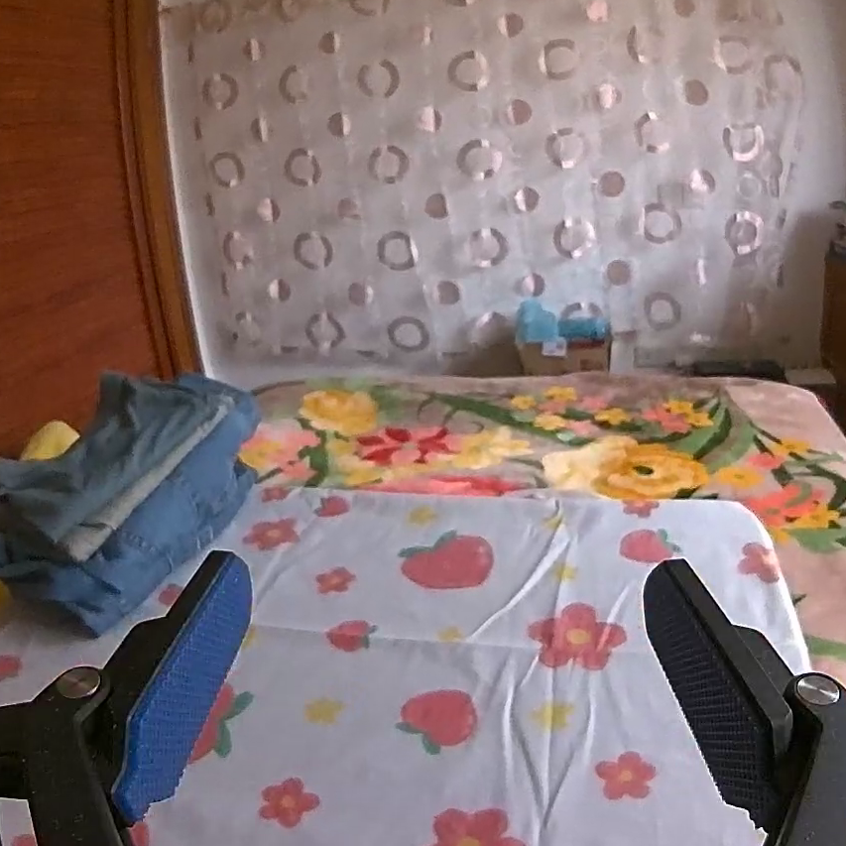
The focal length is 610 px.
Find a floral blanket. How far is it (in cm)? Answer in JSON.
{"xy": [642, 439], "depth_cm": 125.3}
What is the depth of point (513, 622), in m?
0.426
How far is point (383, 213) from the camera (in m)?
2.133
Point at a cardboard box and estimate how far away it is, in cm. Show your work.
Position in the image: (587, 354)
Edge pixels: (520, 360), (609, 355)
Span in pixels = √((609 - 520)² + (360 - 355)²) = 89 px
True span ≈ 29.8 cm
Depth = focal length · true span / span in pixels = 610 · 29.8 / 89 = 204.2 cm
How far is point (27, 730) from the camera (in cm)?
6.0
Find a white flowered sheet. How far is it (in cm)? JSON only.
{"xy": [449, 802], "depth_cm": 28.7}
